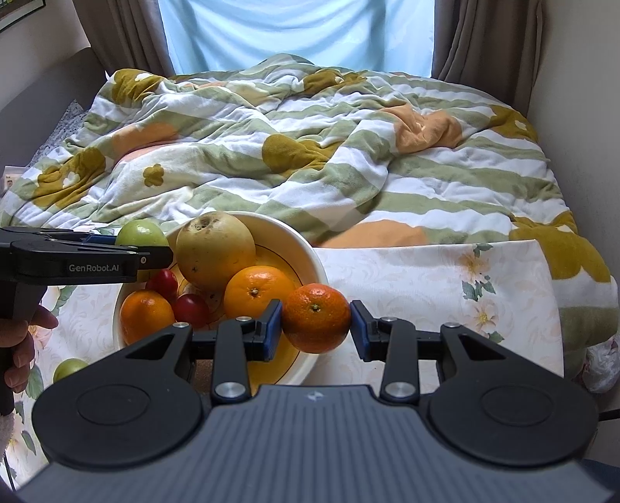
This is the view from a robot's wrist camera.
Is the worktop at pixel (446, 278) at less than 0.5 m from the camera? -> yes
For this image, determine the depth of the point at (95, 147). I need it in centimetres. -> Maybe 71.1 cm.
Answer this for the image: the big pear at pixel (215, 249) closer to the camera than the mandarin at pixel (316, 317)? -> no
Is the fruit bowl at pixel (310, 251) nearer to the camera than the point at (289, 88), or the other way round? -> The fruit bowl at pixel (310, 251), by the look of it.
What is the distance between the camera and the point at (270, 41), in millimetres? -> Depth: 1116 mm.
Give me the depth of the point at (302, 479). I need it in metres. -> It's about 0.034 m away.
